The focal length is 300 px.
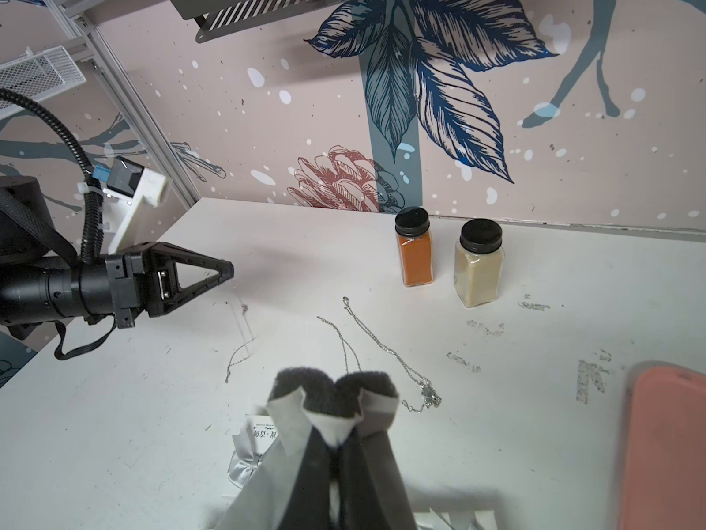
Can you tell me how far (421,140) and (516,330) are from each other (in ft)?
0.995

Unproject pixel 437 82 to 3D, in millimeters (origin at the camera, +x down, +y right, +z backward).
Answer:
(-244, 119, -432)

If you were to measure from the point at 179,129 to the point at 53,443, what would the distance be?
1.970 feet

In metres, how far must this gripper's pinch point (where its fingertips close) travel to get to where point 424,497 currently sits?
0.255

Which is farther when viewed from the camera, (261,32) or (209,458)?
(261,32)

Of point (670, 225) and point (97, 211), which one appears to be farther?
point (670, 225)

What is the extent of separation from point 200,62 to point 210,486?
2.094 feet

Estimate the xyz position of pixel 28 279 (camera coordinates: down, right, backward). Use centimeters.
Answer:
(1.2, -28.9, -24.5)

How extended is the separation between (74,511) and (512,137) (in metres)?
0.721

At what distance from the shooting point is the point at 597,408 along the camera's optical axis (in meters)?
0.308

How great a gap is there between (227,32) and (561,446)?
0.534m

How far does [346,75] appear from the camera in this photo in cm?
46.8

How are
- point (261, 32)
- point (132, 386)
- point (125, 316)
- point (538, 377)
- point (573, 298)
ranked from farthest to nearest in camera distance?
point (261, 32), point (132, 386), point (573, 298), point (538, 377), point (125, 316)

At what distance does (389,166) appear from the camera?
0.548m

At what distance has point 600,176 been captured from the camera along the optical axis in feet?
1.440

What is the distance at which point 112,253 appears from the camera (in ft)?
0.860

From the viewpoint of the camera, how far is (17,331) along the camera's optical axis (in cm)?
26.1

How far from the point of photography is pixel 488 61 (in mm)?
397

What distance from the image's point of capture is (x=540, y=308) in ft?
1.270

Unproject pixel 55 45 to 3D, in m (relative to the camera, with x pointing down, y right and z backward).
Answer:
(-0.386, -0.562, -0.517)

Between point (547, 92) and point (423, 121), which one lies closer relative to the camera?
point (547, 92)

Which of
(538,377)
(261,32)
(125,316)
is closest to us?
(125,316)

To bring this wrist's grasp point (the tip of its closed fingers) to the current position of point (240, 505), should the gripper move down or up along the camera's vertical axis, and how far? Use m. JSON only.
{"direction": "down", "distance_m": 0.019}

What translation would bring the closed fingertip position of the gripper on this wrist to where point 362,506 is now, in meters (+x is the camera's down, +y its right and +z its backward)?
(-0.002, 0.008, 0.032)

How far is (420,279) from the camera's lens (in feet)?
1.419

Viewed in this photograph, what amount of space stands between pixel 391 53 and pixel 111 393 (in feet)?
2.052

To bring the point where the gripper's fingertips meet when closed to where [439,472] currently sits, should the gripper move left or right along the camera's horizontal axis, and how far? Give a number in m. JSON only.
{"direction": "right", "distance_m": 0.088}
